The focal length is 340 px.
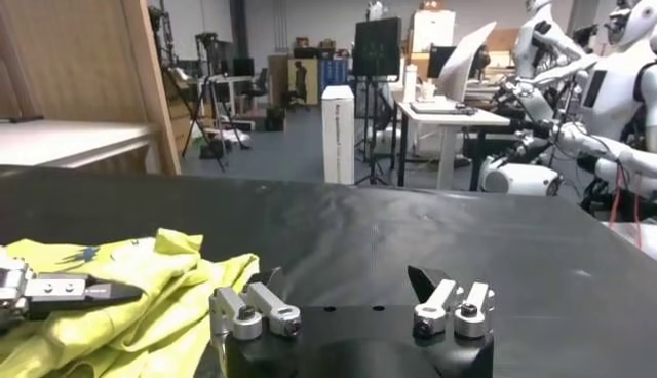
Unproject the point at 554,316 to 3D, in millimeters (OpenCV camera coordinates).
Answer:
(205, 111, 304)

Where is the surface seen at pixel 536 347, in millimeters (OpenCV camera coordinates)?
(168, 124, 272)

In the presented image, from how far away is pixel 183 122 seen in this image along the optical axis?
373.2 centimetres

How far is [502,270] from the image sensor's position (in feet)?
1.213

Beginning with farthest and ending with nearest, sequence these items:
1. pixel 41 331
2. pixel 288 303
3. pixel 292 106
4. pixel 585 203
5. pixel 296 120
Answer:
1. pixel 292 106
2. pixel 296 120
3. pixel 585 203
4. pixel 288 303
5. pixel 41 331

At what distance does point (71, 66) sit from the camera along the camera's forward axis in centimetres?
145.5

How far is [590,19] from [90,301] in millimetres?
9514

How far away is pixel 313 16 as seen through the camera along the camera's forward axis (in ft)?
21.973

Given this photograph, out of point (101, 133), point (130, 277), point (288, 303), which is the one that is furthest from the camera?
point (101, 133)

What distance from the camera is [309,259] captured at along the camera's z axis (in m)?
0.394

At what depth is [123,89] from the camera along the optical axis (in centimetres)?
149.4

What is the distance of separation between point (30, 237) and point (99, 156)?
693 mm

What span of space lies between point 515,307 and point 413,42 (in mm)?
7065

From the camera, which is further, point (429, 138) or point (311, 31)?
point (311, 31)

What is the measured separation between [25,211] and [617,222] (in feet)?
7.127

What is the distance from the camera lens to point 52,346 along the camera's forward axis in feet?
0.685

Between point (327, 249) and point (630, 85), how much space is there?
1.683 meters

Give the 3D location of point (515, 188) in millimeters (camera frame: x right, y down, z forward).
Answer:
(1376, -44, 2484)

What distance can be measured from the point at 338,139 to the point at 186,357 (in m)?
1.042

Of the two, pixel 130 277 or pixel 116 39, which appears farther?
pixel 116 39

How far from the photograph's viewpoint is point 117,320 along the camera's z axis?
0.746ft

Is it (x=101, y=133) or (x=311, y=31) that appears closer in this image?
(x=101, y=133)

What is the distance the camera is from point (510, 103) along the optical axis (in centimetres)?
251.5
